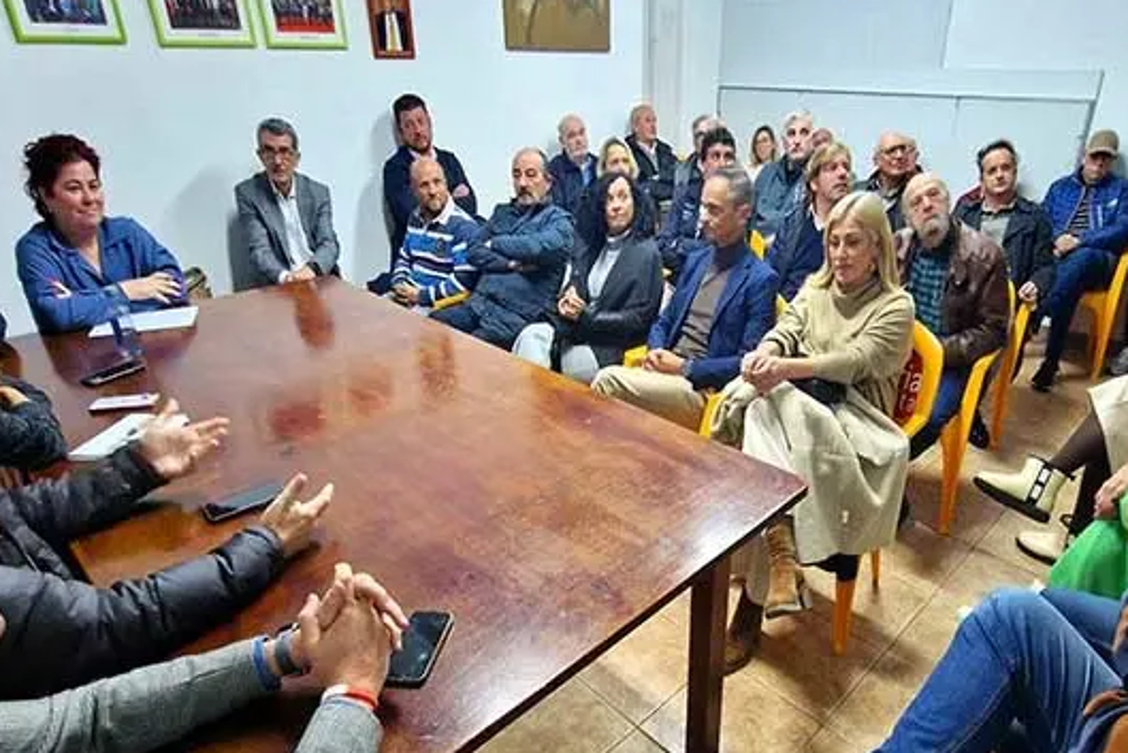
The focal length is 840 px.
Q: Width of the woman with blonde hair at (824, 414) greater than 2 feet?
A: no
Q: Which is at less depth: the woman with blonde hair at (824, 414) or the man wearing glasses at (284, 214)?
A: woman with blonde hair
